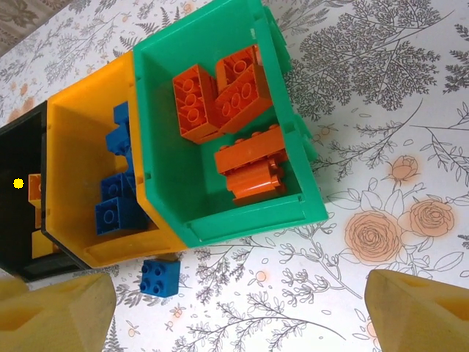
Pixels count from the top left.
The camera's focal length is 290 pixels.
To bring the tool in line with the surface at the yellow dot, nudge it left.
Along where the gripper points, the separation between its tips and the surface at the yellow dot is 24.6 centimetres.
